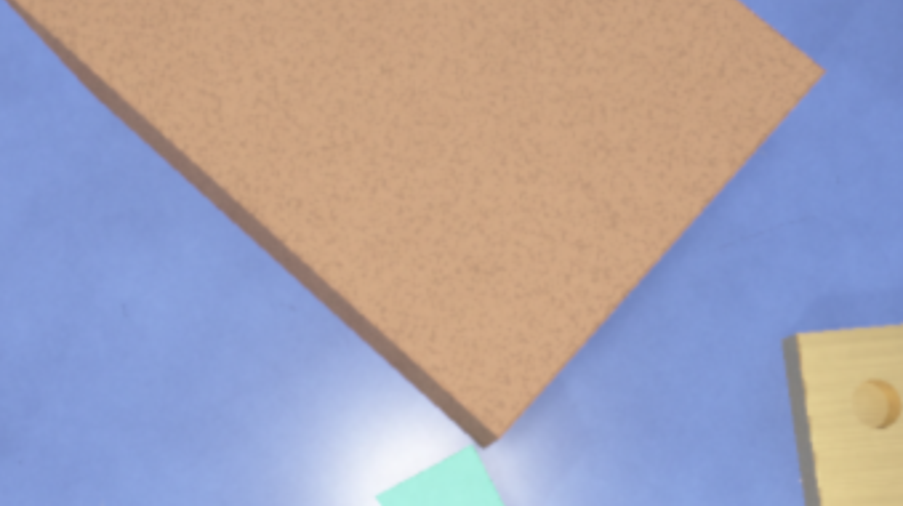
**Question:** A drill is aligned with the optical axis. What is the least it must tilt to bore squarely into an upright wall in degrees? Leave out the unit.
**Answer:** 77

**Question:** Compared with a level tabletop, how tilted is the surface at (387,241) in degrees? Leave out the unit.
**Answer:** 0

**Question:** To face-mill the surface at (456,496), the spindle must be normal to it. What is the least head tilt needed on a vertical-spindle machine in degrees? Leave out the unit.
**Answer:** 0

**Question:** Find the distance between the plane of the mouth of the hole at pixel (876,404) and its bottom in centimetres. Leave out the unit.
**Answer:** 0.9

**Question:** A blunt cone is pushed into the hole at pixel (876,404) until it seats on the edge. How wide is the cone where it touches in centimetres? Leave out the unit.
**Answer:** 1.4

